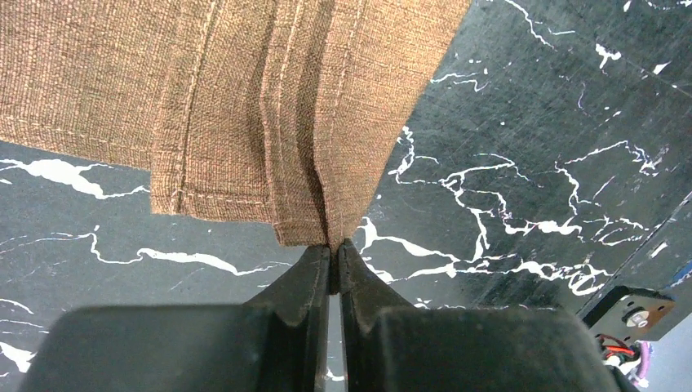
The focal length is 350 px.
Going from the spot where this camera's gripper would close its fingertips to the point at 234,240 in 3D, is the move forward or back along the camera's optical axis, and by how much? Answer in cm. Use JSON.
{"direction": "forward", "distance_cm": 2.9}

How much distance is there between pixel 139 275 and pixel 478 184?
0.183 meters

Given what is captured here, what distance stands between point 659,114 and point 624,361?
0.840ft

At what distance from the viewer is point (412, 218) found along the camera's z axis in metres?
0.193

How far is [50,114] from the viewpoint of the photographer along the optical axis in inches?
4.76

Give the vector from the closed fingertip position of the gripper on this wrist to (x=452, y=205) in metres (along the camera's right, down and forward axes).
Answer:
(0.064, -0.014, 0.044)

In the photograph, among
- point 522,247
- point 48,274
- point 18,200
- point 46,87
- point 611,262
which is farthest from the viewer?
point 611,262

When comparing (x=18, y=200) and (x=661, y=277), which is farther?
(x=661, y=277)

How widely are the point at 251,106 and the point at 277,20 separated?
0.032 meters

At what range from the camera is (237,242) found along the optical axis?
17.9 centimetres

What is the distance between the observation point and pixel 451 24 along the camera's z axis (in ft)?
0.452

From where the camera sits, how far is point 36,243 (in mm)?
158

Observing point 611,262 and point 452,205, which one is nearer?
point 452,205

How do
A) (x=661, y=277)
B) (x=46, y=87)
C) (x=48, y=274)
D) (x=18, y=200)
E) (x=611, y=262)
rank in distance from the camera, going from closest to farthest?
(x=46, y=87) < (x=18, y=200) < (x=48, y=274) < (x=611, y=262) < (x=661, y=277)

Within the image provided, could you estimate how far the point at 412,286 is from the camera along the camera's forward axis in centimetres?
22.4

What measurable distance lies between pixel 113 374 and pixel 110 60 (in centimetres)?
12.5

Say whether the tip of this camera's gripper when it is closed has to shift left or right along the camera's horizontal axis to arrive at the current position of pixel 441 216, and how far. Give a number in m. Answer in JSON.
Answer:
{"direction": "right", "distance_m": 0.059}

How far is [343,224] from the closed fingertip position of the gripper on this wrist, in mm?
10

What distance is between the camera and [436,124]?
0.165 metres

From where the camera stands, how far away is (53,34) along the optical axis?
0.369ft

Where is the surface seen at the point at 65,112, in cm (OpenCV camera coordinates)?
(-9.6, -3.1, 12.2)

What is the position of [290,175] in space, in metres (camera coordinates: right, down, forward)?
(-0.019, -0.009, 0.138)

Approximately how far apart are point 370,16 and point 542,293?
0.232 metres

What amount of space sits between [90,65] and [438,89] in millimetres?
134

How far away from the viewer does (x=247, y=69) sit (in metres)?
0.128

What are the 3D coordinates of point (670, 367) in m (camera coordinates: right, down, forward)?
(0.359, 0.183, 0.380)

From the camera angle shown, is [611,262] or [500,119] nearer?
[500,119]
